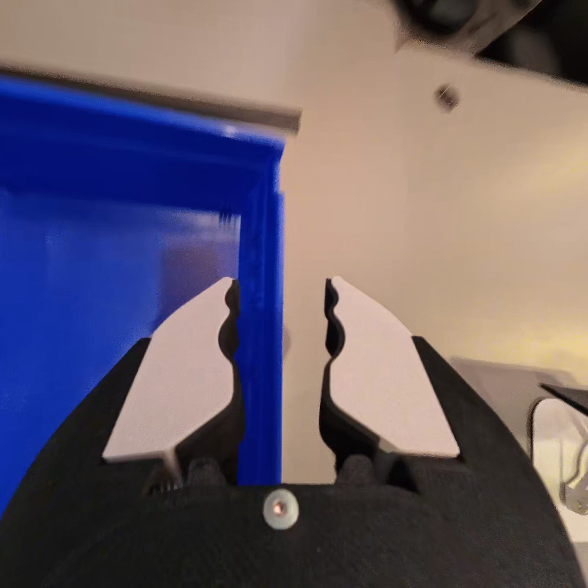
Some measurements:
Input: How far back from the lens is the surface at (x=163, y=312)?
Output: 246 mm.
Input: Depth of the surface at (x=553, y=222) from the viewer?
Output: 442 mm.
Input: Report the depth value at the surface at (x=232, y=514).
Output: 49 mm.
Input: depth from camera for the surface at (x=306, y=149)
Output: 308 mm.
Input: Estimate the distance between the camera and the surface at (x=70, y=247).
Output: 232 mm.
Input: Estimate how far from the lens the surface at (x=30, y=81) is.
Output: 241 mm.
